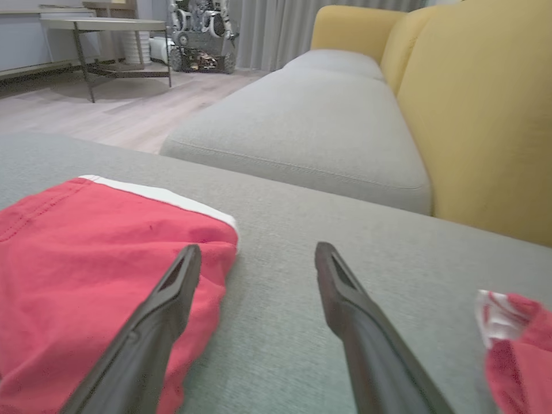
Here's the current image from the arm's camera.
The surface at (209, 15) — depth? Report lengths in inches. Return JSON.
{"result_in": 117.7}
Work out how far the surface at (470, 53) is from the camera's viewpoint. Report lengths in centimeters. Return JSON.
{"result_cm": 61.7}
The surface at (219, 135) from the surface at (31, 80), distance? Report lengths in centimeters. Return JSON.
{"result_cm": 264.8}
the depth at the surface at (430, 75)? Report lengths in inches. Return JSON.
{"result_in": 34.4}
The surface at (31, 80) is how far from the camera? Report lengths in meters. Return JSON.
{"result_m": 2.203}
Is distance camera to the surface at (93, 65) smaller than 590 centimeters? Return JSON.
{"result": true}
